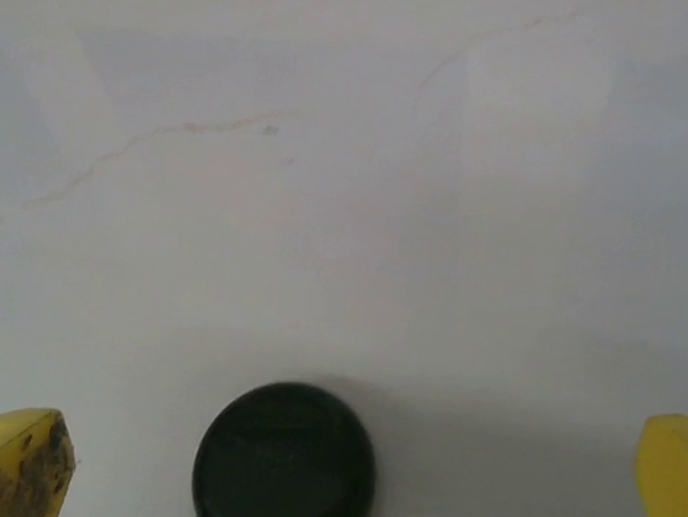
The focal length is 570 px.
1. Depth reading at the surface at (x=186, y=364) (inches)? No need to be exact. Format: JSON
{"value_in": 8}
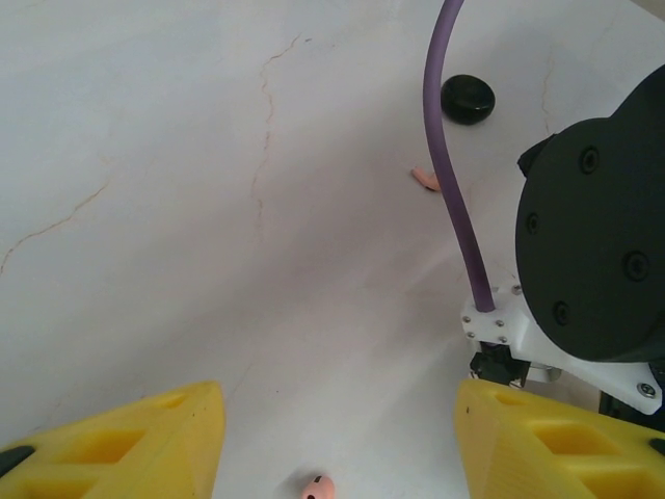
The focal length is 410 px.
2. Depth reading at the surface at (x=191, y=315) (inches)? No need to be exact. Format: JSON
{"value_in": 10}
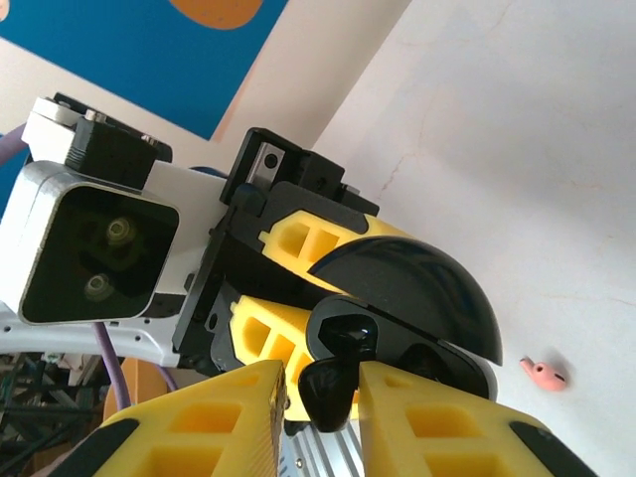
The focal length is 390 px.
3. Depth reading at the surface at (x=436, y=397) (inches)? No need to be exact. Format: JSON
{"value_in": 3}
